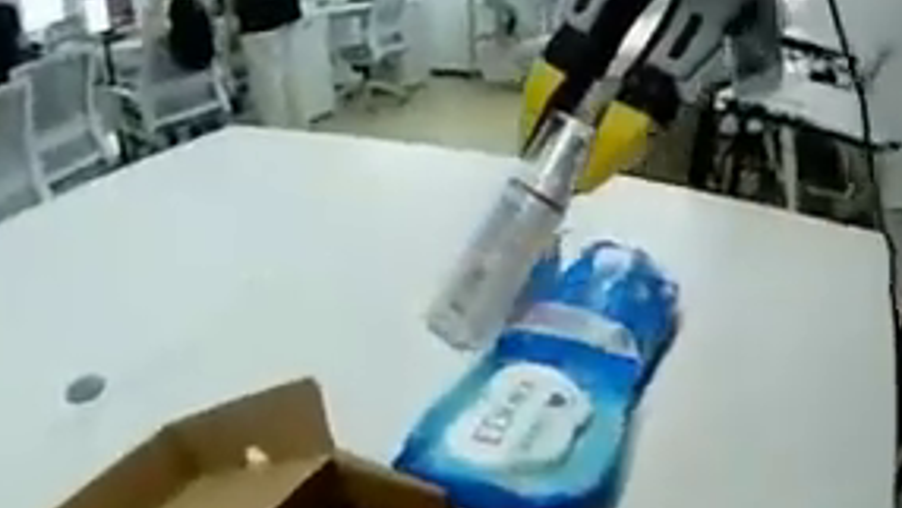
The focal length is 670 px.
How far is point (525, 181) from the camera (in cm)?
30.2
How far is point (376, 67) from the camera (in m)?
4.660
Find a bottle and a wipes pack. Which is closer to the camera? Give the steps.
Bottle: pixel (518, 231), depth: about 30.3 cm
Wipes pack: pixel (525, 437), depth: about 39.9 cm
Compare the depths: 30.3 < 39.9
Closer: bottle
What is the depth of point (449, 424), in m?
0.409
